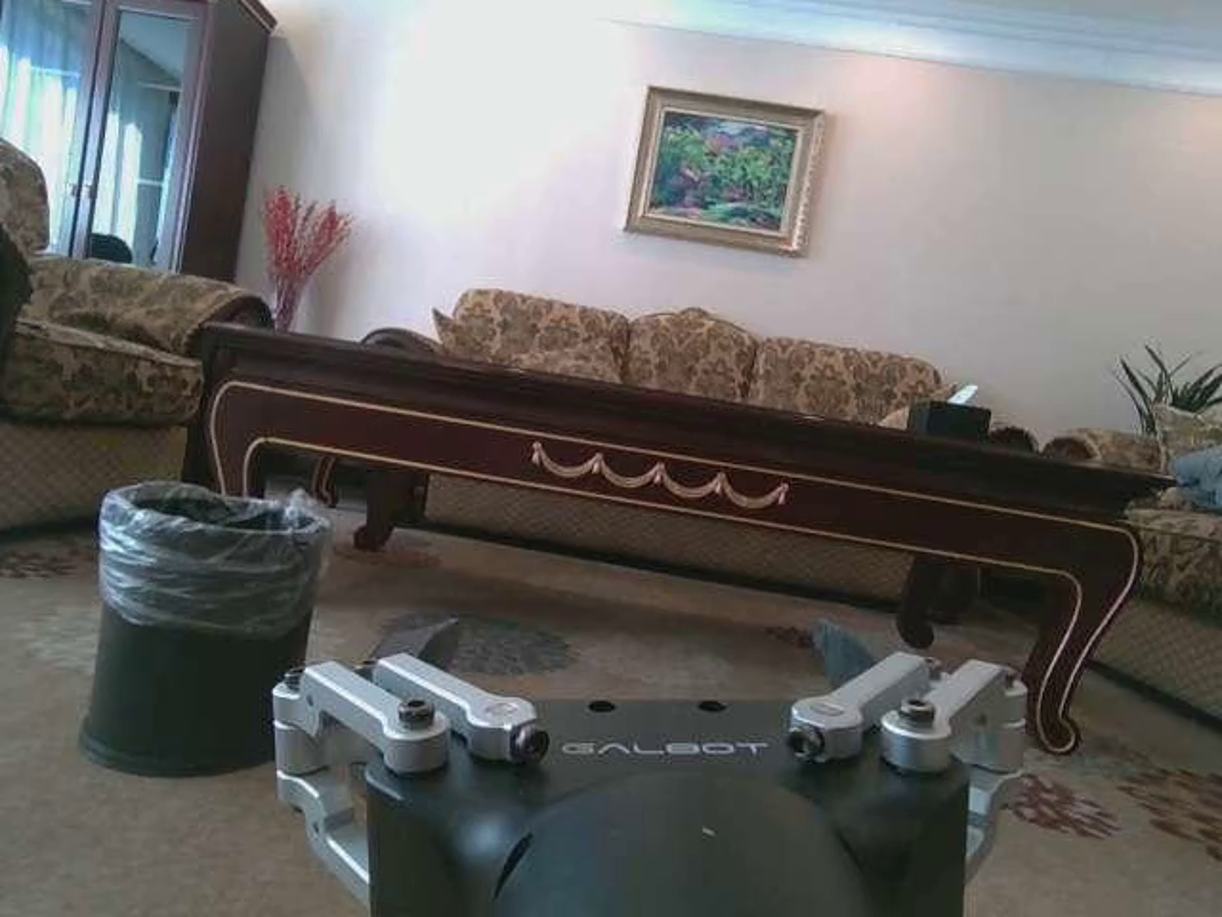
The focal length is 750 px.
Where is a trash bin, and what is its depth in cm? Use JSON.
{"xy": [205, 574], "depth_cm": 75.3}
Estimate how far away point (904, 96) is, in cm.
328.9
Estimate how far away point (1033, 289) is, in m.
3.254
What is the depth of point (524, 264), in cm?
343.1
